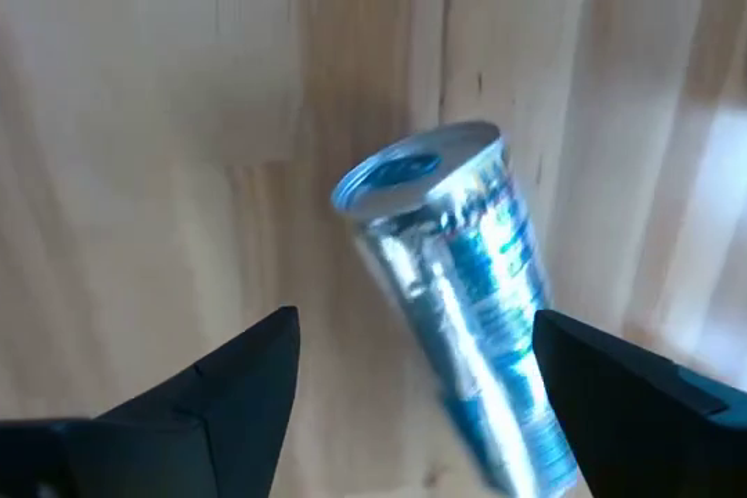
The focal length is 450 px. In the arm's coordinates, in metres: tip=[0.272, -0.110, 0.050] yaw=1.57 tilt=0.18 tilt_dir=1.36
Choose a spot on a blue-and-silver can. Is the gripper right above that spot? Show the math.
Blue-and-silver can: at (468, 289)
Spot straight below the gripper: (385, 236)
Offset right in the image: about 0.012 m
Offset up in the image: about 0.005 m (as if seen from straight overhead; perspective puts the point's pixel below the landing spot)
Image right, in the arm's axes = (cos(yaw), sin(yaw)) = (cos(1.57), sin(1.57)) = (0.001, 1.000)
Image up, in the arm's axes = (-sin(yaw), cos(yaw)) = (-1.000, 0.001)
Move = offset right * image right + offset up * image up = 0.012 * (0.001, 1.000) + 0.005 * (-1.000, 0.001) = (-0.005, 0.012) m
Target = tip + move = (0.272, -0.110) + (-0.005, 0.012) = (0.267, -0.098) m
Length of the move = sqrt((-0.005)^2 + 0.012^2) = 0.013 m
Lined up (within 0.02 m)? 0.013 < 0.02, so yes
